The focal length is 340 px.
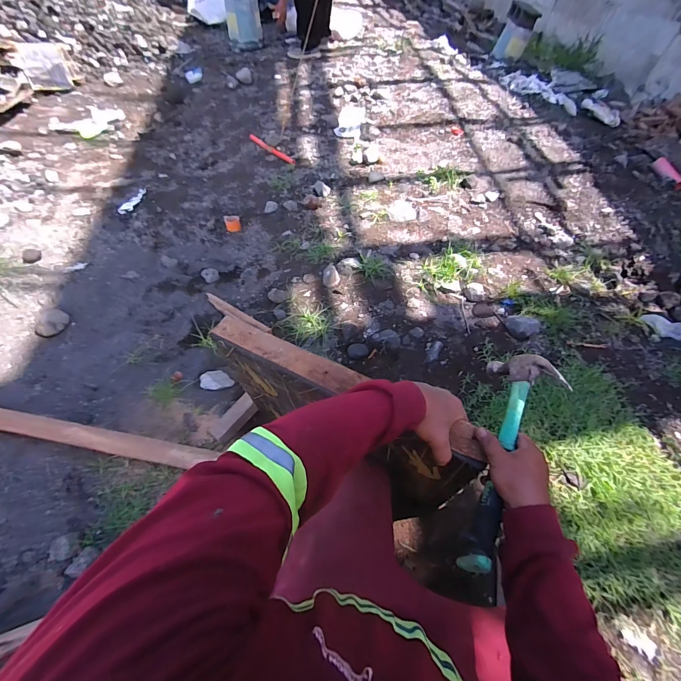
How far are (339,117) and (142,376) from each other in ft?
6.42

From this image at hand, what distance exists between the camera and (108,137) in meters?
1.93

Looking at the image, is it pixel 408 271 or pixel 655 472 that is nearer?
pixel 655 472

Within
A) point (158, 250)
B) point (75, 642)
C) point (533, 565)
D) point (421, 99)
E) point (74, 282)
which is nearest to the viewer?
point (75, 642)

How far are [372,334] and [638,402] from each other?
84.9 cm

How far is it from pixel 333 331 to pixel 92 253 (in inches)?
40.02

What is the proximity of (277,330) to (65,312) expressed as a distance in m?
0.69

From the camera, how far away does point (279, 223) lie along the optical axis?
1576 millimetres

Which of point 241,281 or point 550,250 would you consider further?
point 550,250

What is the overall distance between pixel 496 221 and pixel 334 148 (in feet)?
3.32

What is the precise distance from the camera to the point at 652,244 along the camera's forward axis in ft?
5.13

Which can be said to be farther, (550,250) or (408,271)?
(550,250)

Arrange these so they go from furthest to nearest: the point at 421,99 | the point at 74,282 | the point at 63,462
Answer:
the point at 421,99 > the point at 74,282 > the point at 63,462

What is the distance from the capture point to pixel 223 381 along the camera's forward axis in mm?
1043

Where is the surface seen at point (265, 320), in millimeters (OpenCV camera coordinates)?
(-273, -71, 1236)

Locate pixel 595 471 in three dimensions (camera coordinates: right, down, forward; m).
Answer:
(0.664, 0.341, 0.885)

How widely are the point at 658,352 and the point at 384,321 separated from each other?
1.00 metres

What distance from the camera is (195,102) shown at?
7.413 feet

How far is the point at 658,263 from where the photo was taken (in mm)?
1529

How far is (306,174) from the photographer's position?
5.934 feet

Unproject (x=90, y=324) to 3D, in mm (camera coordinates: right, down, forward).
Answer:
(-826, -52, 1126)

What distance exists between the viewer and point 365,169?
185.3 centimetres

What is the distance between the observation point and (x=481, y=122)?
6.934 ft
